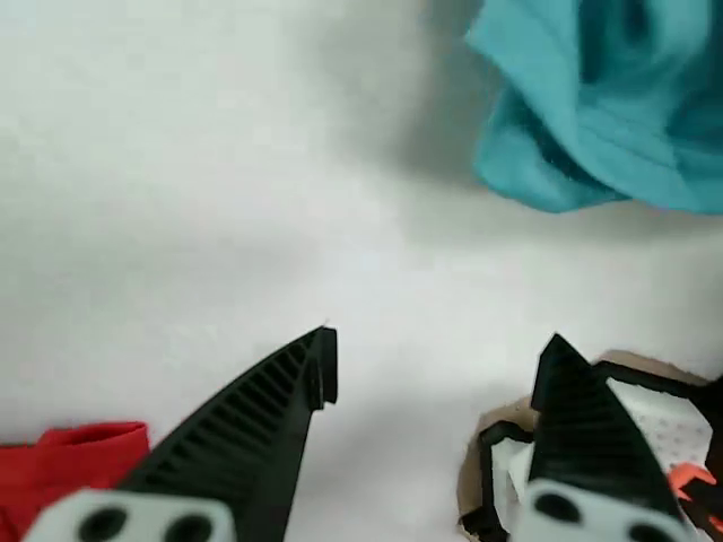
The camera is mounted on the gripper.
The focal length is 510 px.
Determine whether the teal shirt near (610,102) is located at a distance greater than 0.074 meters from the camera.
yes
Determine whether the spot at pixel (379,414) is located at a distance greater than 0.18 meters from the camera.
yes
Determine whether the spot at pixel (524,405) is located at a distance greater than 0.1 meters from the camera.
yes
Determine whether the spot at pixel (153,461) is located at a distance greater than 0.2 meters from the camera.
no
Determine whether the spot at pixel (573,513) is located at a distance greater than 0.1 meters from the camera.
no
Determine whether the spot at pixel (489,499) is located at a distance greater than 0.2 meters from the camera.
yes
